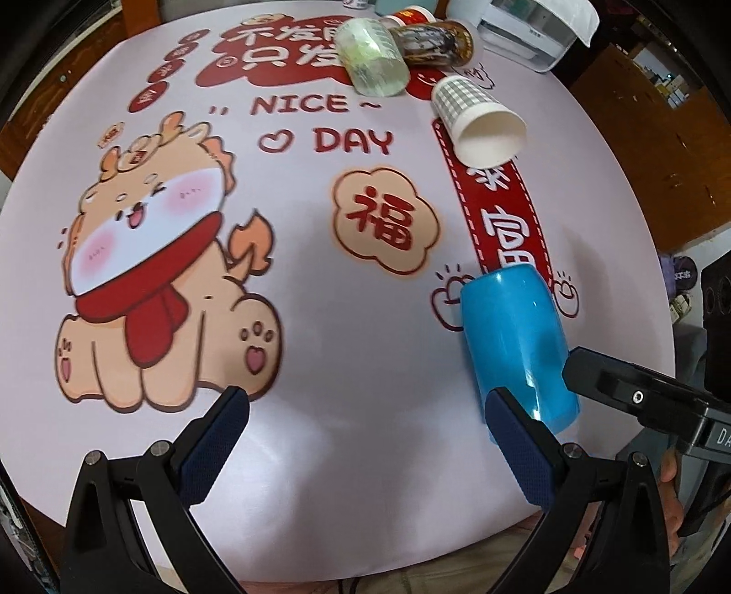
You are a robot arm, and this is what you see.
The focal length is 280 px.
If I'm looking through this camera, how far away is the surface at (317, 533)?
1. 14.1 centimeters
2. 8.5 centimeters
1.
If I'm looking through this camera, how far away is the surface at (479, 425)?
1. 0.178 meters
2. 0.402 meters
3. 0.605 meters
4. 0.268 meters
1.
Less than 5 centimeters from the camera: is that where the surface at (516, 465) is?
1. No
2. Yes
1.
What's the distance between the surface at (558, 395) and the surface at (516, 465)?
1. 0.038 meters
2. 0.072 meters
2.
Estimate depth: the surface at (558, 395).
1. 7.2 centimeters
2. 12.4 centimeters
2.
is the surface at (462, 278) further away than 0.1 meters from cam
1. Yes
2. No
1.
